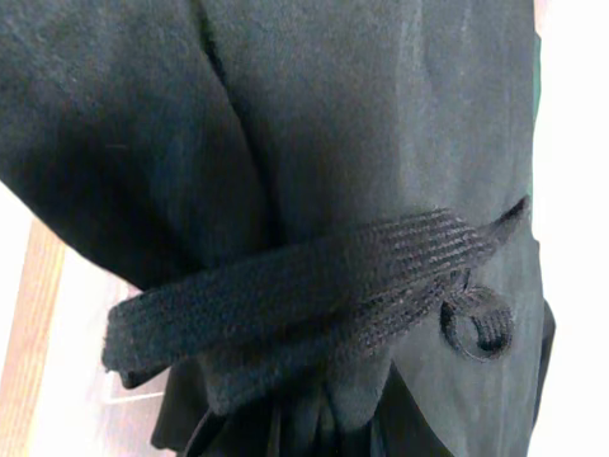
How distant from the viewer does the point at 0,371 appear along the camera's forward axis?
0.437 m

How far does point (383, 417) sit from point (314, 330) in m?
0.018

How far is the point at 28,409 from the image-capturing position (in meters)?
0.406

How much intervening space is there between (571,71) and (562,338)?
18.3cm

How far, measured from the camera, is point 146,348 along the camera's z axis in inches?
2.68

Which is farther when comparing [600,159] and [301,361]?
[600,159]

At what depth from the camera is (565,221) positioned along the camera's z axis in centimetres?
27.2

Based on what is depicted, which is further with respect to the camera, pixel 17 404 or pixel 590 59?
pixel 17 404

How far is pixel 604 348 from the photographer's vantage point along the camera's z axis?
0.251 meters

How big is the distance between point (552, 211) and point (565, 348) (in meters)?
0.090

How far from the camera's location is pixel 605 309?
0.255m

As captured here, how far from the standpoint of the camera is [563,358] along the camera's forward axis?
258mm

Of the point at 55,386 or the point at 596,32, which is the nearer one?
the point at 596,32

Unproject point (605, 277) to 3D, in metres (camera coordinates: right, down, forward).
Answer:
(0.193, 0.031, 0.258)

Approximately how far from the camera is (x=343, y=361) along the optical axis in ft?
0.232

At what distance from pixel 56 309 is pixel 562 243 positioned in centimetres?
45.4

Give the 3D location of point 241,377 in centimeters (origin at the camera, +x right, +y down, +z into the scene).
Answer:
(-1.1, 2.5, 7.0)

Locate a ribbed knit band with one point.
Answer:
(308,286)
